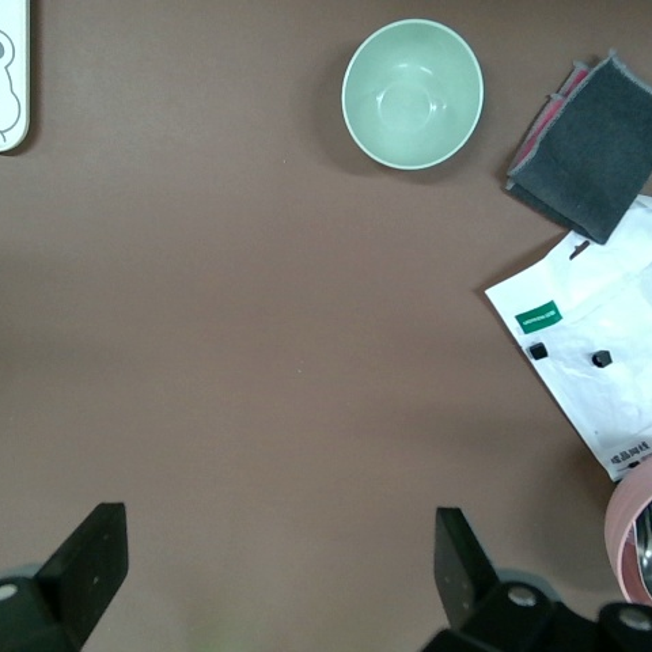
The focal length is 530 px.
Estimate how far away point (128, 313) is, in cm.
55.5
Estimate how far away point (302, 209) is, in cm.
52.4
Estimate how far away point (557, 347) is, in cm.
54.2
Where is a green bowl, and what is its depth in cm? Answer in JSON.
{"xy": [412, 95], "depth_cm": 48.4}
